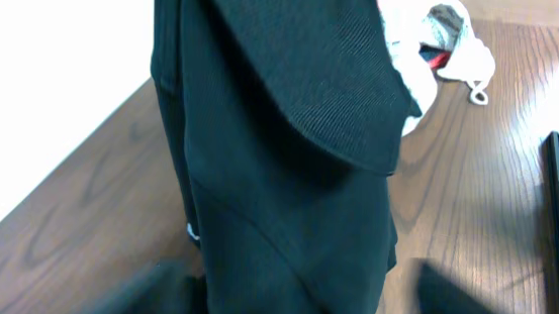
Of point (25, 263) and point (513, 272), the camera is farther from point (25, 263).
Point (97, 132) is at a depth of 24 inches.
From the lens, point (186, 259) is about 17 inches away.
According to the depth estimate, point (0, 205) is 20 inches from the camera.
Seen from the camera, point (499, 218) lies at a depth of 17 inches.
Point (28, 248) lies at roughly 19 inches from the camera.
